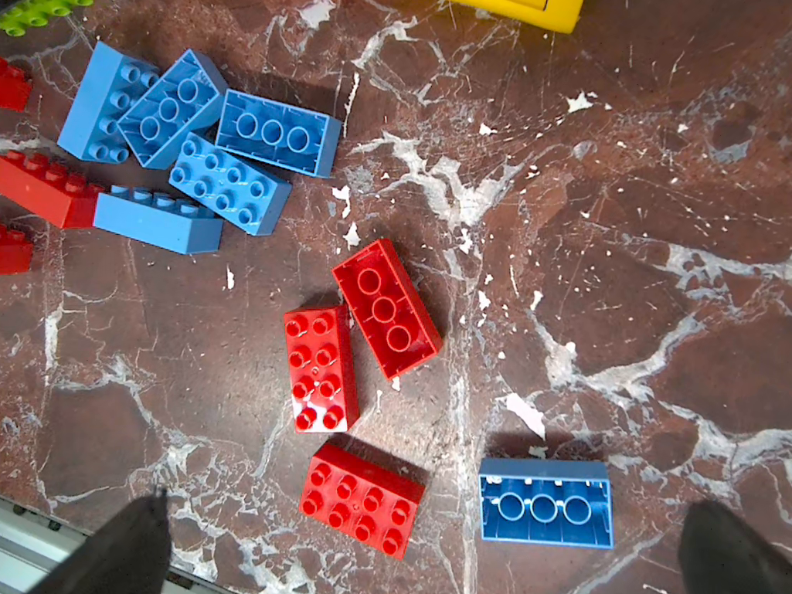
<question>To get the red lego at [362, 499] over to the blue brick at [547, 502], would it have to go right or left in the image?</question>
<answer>right</answer>
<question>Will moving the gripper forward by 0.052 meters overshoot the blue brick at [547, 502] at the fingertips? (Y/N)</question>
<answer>N</answer>
